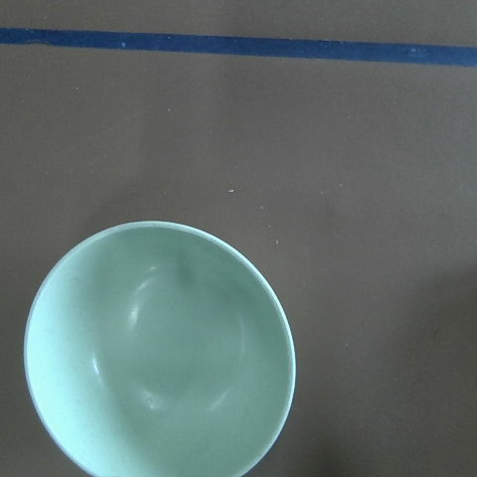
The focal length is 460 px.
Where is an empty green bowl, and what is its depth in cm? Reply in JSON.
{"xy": [159, 349], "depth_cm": 26.7}
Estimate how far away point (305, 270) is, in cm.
26.2
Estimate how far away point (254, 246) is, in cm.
26.5
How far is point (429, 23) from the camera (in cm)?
24.6
